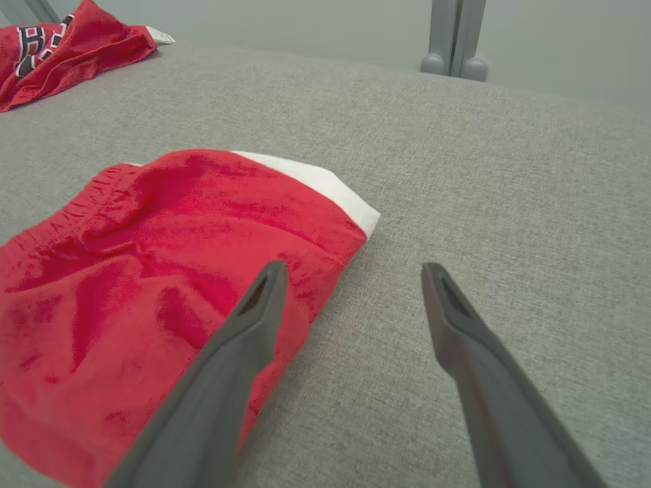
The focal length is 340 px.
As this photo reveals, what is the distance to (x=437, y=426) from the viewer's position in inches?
5.68

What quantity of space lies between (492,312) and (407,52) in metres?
0.549

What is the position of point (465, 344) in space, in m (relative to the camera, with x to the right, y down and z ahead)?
(0.033, 0.023, 0.077)

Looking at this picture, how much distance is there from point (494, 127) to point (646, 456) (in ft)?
0.699

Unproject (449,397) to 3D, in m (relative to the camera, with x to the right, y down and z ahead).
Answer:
(0.056, 0.069, 0.149)

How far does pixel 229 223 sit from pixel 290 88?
0.200 m

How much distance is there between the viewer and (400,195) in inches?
8.43

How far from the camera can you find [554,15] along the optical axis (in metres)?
0.440

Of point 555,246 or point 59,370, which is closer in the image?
point 59,370

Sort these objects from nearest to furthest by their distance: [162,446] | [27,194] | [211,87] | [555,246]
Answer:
[162,446] → [555,246] → [27,194] → [211,87]

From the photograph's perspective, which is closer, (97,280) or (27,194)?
(97,280)

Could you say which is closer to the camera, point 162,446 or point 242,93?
point 162,446

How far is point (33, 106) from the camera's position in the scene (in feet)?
1.206

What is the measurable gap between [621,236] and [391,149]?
0.149m

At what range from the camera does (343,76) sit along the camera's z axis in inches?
12.49

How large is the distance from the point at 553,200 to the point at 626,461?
137 millimetres

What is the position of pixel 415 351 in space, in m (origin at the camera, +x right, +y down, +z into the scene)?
(0.043, 0.052, 0.162)

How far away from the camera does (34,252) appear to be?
0.497 feet

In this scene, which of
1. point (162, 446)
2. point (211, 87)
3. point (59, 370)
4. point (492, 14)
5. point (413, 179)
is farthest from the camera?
point (492, 14)

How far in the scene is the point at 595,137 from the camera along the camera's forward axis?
22.9 centimetres

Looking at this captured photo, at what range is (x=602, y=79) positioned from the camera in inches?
18.63

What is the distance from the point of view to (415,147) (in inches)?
9.43

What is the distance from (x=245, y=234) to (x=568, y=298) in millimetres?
162
